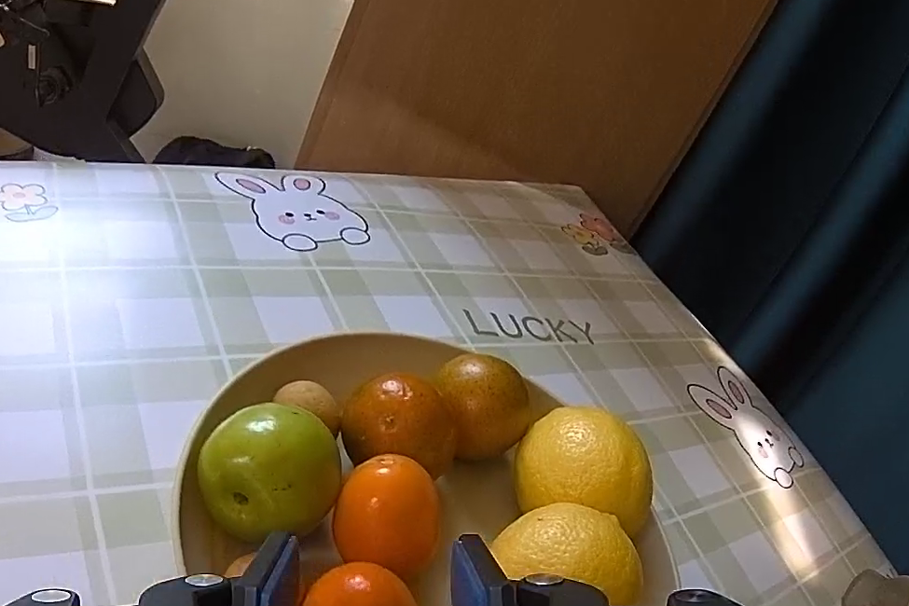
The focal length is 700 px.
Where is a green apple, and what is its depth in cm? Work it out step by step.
Location: (268, 468)
Edge pixels: (198, 484), (339, 458)
Apparent size = √((339 − 198)² + (484 − 458)²) = 143 px
Real size ≈ 4.6 cm
Depth = focal length × real size / apparent size = 700 × 4.6 / 143 = 22.5 cm
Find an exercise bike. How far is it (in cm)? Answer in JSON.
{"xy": [61, 72], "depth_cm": 84.6}
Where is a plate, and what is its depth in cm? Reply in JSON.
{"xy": [475, 488], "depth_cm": 28.6}
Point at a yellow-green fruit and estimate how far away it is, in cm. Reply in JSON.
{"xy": [579, 455], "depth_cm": 25.3}
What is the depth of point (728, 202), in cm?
55.0
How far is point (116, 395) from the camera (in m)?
0.264
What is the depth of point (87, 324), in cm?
28.3
